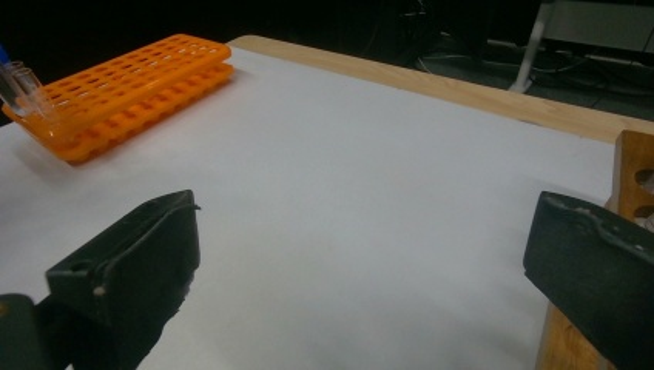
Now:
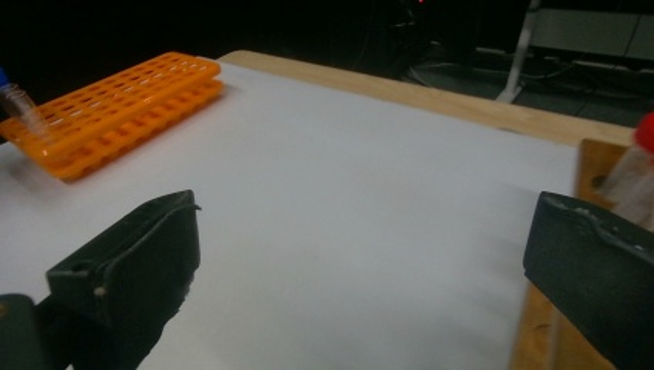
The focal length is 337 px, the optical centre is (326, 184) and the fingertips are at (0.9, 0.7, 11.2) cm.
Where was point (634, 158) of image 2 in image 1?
out of view
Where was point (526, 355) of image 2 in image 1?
[558, 356]
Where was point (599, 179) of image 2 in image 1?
[646, 173]
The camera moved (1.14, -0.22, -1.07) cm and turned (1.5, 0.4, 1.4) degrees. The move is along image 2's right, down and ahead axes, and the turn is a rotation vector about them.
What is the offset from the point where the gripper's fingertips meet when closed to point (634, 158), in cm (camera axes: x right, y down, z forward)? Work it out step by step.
In image 1: out of view, so can't triangulate
Estimated depth ≈ 14.9 cm
Right of the camera ≈ 13.8 cm
Down from the camera ≈ -1.2 cm
From the fingertips = (right, down, depth) - fingertips = (13.8, -1.2, 14.9) - (0.9, 0.7, 11.2) = (12.9, -1.9, 3.7) cm
Between the fingers? no
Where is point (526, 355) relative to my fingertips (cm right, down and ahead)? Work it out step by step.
In image 1: (558, 356)
Lens distortion: small
With the camera's turn undone = (558, 356) rotated by (-1.5, -0.4, -1.4) degrees = (562, 361)
Parallax in x = 562 - 526 = 36 px
Pixels from centre = 562 - 326 = 236 px
Depth = (focal length · move right - pixels from centre · move ahead) / parallax = (337 · 1.14 - 236 · (-1.07)) / 36 = (384.18 - (-252.52)) / 36 = 636.7 / 36 = 17.7 cm
Right of the camera ≈ 10.7 cm
Down from the camera ≈ 9.1 cm
From the fingertips = (right, down, depth) - fingertips = (10.7, 9.1, 17.7) - (0.9, 0.7, 11.2) = (9.8, 8.4, 6.5) cm
Between the fingers? no
